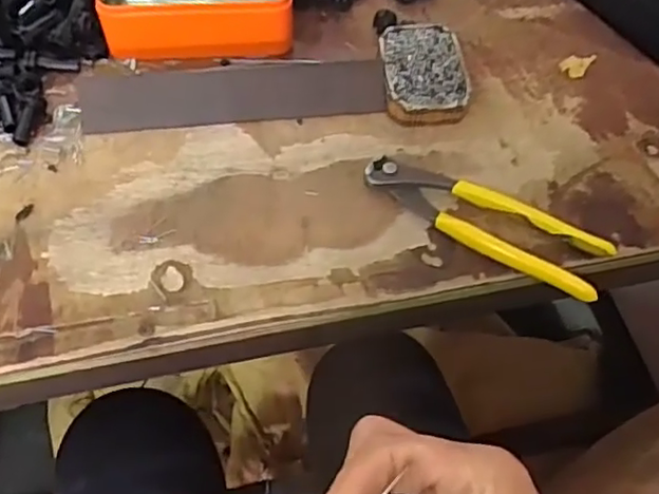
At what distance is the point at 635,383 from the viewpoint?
956 millimetres

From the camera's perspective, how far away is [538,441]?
1.032 metres

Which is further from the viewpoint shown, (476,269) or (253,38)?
(253,38)

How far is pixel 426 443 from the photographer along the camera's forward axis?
0.235 meters

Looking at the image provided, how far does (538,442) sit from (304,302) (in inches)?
29.83

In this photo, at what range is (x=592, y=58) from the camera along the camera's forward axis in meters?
0.520

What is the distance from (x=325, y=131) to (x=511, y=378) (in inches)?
27.81

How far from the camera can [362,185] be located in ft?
1.489

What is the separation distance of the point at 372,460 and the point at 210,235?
9.46 inches

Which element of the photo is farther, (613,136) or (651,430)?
(651,430)

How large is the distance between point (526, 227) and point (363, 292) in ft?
0.390

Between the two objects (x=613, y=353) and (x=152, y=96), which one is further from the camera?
(x=613, y=353)

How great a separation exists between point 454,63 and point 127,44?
24.8cm

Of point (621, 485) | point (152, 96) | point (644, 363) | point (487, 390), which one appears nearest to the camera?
point (152, 96)

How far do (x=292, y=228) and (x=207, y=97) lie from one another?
0.392ft

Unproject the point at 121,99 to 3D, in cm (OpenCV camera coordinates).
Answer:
(-14.9, -10.6, 47.7)

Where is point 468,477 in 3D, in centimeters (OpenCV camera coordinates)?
(4.9, 8.1, 23.3)

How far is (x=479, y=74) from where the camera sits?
513mm

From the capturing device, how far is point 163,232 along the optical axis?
0.434 m

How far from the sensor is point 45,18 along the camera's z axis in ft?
1.642

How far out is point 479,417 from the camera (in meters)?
1.076

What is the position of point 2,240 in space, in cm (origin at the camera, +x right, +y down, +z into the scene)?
(-20.9, -0.4, 42.4)

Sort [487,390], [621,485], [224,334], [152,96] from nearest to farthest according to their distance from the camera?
[224,334], [152,96], [621,485], [487,390]
